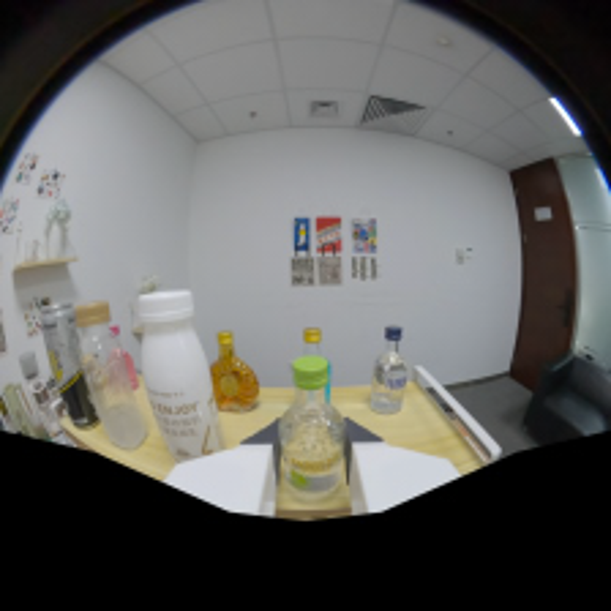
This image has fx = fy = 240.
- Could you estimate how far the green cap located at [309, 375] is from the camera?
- The camera is 109 mm from the green cap located at [309, 375].
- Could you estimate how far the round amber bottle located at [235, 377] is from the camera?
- The camera is 247 mm from the round amber bottle located at [235, 377].
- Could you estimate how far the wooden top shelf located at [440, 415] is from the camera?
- The camera is 216 mm from the wooden top shelf located at [440, 415].
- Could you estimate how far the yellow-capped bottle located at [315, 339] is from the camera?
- The camera is 238 mm from the yellow-capped bottle located at [315, 339].
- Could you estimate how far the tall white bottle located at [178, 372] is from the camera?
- The camera is 130 mm from the tall white bottle located at [178, 372].
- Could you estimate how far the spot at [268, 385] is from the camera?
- The camera is 2081 mm from the spot at [268, 385].
